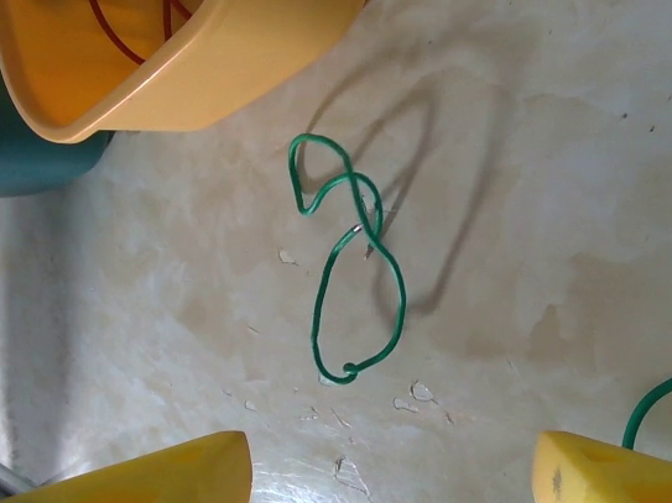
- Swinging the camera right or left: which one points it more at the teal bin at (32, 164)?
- Left.
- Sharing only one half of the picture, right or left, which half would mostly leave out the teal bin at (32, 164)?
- Right.
